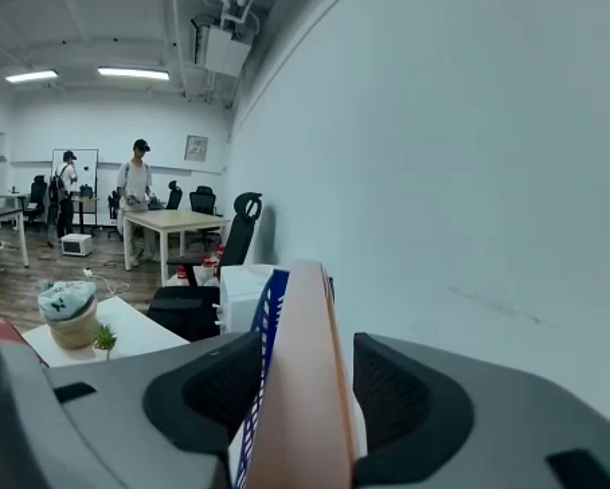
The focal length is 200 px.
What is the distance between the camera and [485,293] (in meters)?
0.260

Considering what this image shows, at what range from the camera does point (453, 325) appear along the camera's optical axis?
30.5 cm

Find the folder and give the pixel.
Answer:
(301, 403)

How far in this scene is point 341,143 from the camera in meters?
0.601

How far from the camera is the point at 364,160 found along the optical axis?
512 millimetres

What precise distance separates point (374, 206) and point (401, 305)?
246mm

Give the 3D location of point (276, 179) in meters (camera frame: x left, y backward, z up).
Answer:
(0.171, -1.147, 0.381)

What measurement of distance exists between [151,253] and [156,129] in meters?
2.766

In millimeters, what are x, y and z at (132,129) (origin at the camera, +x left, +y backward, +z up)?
(3611, -3101, 2328)

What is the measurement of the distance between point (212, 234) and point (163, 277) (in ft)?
7.597

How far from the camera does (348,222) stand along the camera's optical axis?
0.575 meters

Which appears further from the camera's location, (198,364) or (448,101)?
(448,101)

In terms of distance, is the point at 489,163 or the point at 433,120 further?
the point at 433,120

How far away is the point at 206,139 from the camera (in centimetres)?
384.6

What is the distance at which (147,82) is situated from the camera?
270.0 cm

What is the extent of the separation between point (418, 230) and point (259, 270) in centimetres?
62.7

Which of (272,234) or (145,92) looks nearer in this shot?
(272,234)

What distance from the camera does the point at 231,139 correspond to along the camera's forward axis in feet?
11.850
